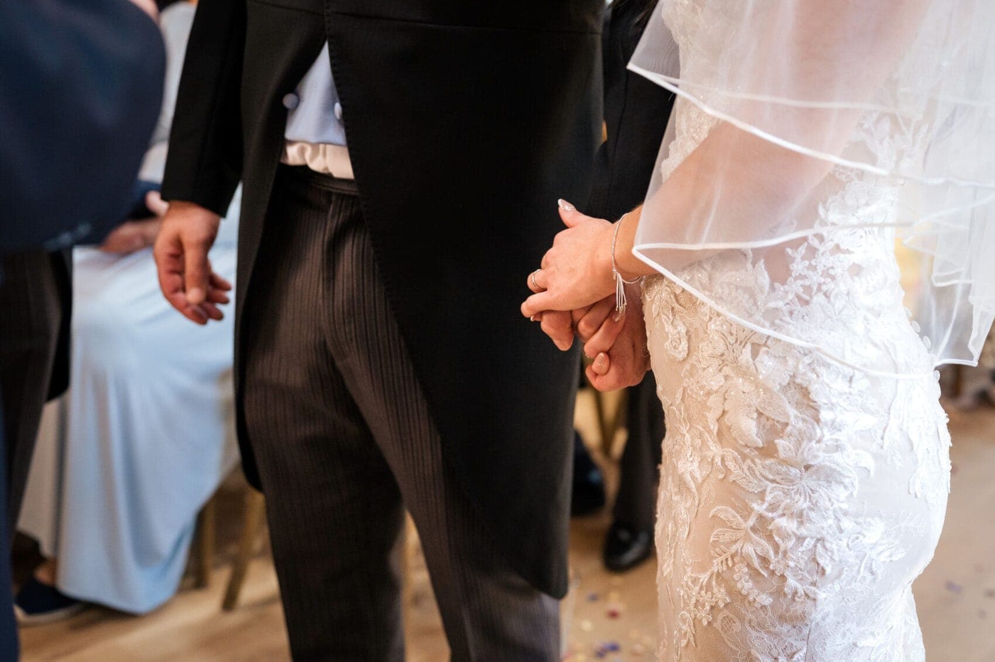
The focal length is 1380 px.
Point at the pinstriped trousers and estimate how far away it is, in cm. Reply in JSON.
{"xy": [362, 452], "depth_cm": 178.8}
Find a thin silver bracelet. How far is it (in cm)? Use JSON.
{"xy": [619, 275], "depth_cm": 145.0}
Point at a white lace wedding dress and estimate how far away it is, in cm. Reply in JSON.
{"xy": [790, 487], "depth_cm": 136.2}
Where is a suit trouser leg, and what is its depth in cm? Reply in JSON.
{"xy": [642, 458], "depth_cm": 307.6}
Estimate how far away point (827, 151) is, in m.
1.283
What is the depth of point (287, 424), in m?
1.764
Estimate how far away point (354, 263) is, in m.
1.657
